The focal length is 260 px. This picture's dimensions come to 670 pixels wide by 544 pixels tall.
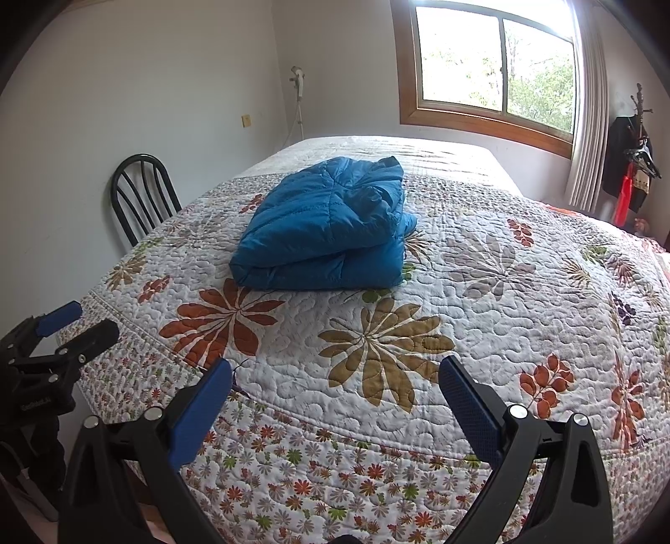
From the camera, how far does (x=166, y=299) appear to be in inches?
13.99

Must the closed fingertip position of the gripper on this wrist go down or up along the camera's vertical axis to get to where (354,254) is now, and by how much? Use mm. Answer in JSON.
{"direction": "up", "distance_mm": 72}

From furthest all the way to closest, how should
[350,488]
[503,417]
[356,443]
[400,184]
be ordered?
[400,184] → [356,443] → [350,488] → [503,417]

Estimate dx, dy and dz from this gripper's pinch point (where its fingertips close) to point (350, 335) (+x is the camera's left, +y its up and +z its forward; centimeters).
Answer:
(-1.5, -1.6, 14.0)

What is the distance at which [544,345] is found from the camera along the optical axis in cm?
22.0

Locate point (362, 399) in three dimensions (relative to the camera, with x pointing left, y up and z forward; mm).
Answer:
(-25, -101, 213)

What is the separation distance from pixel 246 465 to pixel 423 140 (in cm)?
131.7

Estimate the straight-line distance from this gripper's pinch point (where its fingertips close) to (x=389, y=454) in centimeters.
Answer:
11.7

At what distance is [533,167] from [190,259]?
218.5 centimetres

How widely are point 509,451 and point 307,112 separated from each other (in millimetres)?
2195

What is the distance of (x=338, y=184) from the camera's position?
33.0 centimetres

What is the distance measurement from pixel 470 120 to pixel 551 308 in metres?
1.819

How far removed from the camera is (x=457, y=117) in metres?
1.420

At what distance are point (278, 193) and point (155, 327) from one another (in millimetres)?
279

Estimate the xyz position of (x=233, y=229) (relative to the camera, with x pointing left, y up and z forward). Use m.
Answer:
(0.211, 0.118, 0.499)

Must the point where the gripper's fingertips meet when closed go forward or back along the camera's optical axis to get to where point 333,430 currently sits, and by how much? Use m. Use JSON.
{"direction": "forward", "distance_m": 0.065}

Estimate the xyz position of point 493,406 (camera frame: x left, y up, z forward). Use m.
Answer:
(-0.056, -0.043, 0.070)

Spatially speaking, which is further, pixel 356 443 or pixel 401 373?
pixel 401 373

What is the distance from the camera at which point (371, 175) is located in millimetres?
328

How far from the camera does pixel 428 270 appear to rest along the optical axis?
1.104 feet

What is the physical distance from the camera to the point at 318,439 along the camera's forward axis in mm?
189

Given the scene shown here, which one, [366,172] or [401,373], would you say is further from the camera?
[366,172]

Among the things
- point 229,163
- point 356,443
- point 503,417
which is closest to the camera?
point 503,417

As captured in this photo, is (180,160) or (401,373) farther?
(180,160)

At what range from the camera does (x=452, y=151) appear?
873 mm

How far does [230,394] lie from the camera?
0.741ft

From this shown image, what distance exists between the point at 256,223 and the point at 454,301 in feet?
0.908
